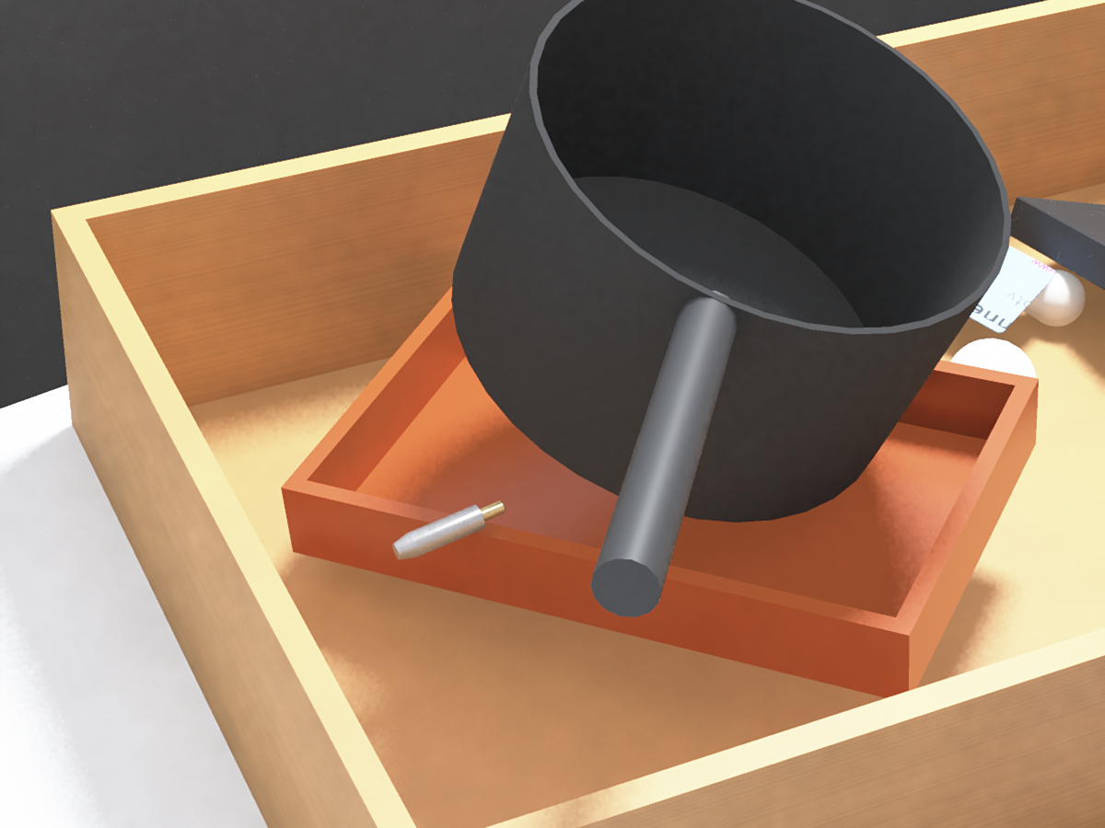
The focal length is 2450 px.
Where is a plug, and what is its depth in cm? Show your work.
Location: (446, 530)
Edges: (394, 552), (503, 506)
Size in pixels = √((503 - 394)² + (552 - 506)²) = 118 px
True size ≈ 4.9 cm
Distance from the camera = focal length · true size / size in pixels = 2450 · 4.9 / 118 = 101.7 cm
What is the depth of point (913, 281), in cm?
103.5
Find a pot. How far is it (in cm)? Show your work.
Location: (750, 209)
Edges: (482, 385), (949, 97)
Size in pixels = √((949 - 482)² + (385 - 97)²) = 549 px
True size ≈ 22.7 cm
Distance from the camera = focal length · true size / size in pixels = 2450 · 22.7 / 549 = 101.3 cm
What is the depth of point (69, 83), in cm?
134.0
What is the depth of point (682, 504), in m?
0.780
